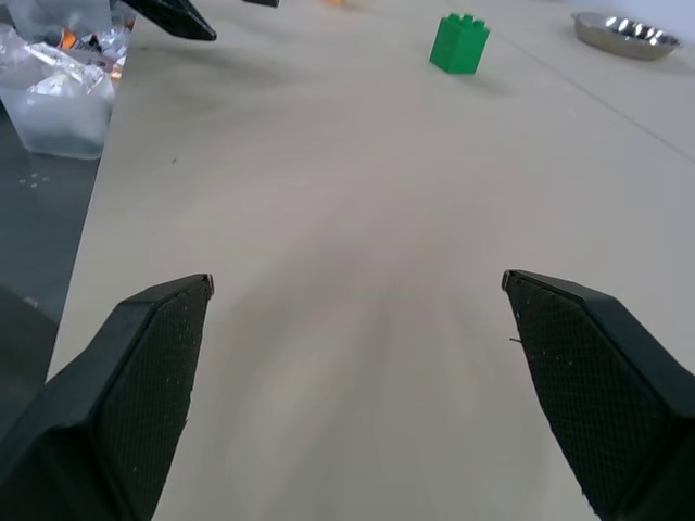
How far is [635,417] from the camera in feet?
0.200

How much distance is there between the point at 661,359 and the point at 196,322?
0.280 ft

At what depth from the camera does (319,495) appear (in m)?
0.114

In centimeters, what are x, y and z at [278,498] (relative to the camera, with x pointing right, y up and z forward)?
(-1.6, -6.2, 11.0)

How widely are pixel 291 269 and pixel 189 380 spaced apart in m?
0.096

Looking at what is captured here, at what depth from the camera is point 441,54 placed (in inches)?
15.26

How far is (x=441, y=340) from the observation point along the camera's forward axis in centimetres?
16.2

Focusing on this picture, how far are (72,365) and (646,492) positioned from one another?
84mm

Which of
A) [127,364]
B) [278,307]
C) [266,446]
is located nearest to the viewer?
[127,364]

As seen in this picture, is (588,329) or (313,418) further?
(313,418)

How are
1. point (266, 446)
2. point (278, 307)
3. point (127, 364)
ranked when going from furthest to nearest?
1. point (278, 307)
2. point (266, 446)
3. point (127, 364)

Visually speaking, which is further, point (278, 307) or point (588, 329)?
point (278, 307)

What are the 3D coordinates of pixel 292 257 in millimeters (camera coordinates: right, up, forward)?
(-21, 1, 186)

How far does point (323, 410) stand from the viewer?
135mm

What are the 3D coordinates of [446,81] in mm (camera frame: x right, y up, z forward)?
(93, 157, 377)

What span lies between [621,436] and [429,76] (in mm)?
369

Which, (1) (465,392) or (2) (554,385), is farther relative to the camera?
(1) (465,392)

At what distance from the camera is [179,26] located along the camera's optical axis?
11.25 inches

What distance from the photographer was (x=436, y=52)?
394 mm

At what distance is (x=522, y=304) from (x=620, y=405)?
36 mm

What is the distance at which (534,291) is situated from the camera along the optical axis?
92 millimetres

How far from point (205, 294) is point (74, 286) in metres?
0.087

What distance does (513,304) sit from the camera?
103 millimetres
